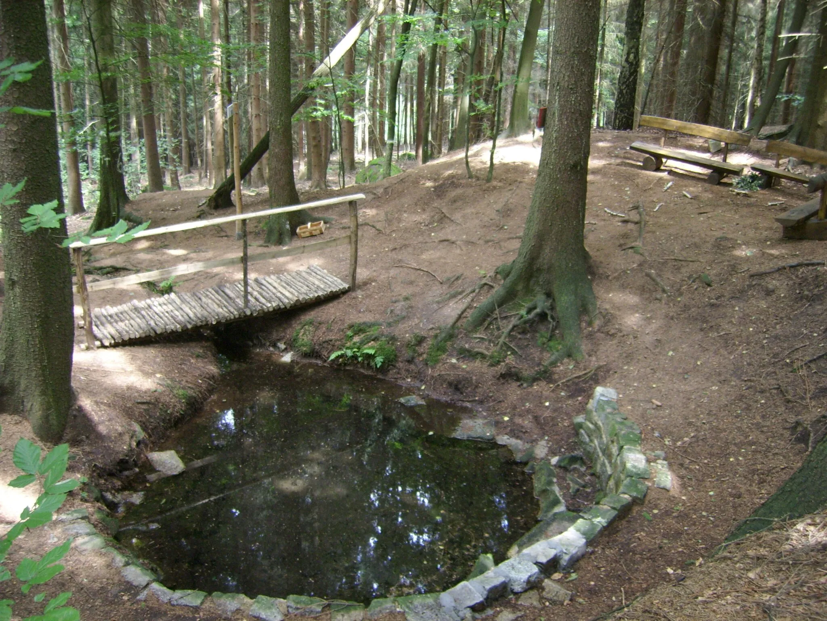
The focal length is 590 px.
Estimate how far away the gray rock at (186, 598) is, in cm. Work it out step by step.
Edge pixels: (171, 596), (204, 598)
Physical size ≈ 20.6 cm
Apparent size = √((204 - 171)² + (598 - 596)²) = 33 px
Depth = focal length · physical size / apparent size = 590 · 20.6 / 33 = 368.3 cm
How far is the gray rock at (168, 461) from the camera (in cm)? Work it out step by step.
Edge pixels: (150, 462), (183, 462)
Physical size ≈ 32.1 cm
Apparent size = 183 - 150 = 33 px
Depth = focal length · physical size / apparent size = 590 · 32.1 / 33 = 573.9 cm
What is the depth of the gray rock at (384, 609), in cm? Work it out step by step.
Edge pixels: (366, 612), (396, 603)
Physical size ≈ 19.0 cm
Apparent size = √((396 - 366)² + (612 - 603)²) = 31 px
Depth = focal length · physical size / apparent size = 590 · 19.0 / 31 = 361.6 cm
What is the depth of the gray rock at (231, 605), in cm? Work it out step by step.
Edge pixels: (211, 597), (252, 600)
Physical size ≈ 25.5 cm
Apparent size = √((252 - 211)² + (600 - 597)²) = 41 px
Depth = focal length · physical size / apparent size = 590 · 25.5 / 41 = 367.0 cm
